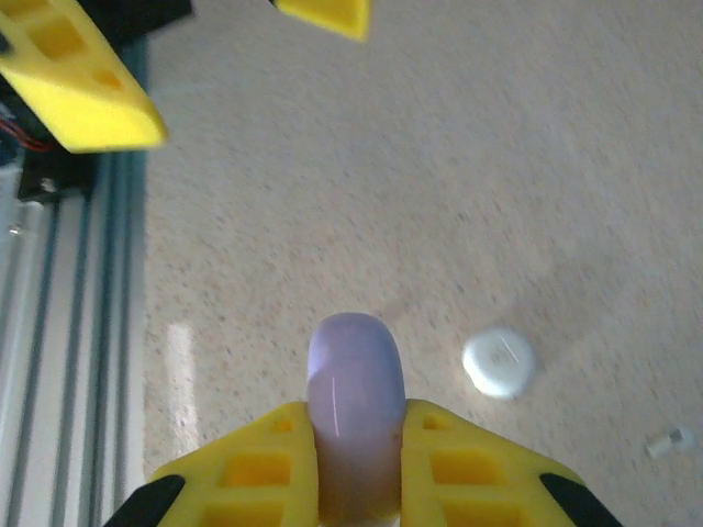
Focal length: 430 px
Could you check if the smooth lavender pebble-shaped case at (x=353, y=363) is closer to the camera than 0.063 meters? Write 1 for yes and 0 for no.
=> 0
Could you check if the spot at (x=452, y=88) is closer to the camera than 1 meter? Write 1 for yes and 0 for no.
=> 1
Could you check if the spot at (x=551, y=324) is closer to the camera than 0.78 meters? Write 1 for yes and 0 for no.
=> 1
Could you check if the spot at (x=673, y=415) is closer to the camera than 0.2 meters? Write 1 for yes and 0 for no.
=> 0
